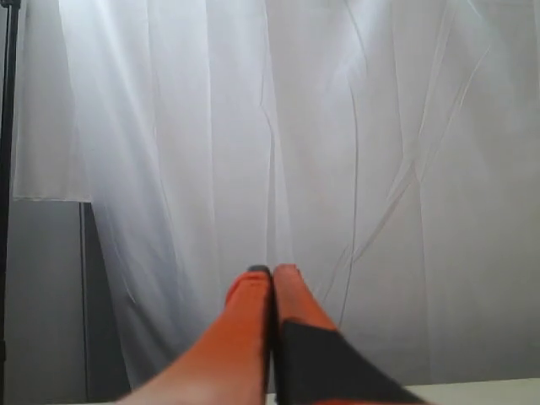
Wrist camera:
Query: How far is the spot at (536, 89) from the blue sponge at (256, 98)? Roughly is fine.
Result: I can't see the blue sponge here.
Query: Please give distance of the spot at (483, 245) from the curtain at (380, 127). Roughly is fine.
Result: around 312 millimeters
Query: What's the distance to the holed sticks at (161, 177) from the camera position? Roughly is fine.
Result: I can't tell, because I don't see any holed sticks.
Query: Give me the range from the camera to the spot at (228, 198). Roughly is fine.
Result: around 829 millimeters
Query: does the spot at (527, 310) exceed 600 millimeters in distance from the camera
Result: yes
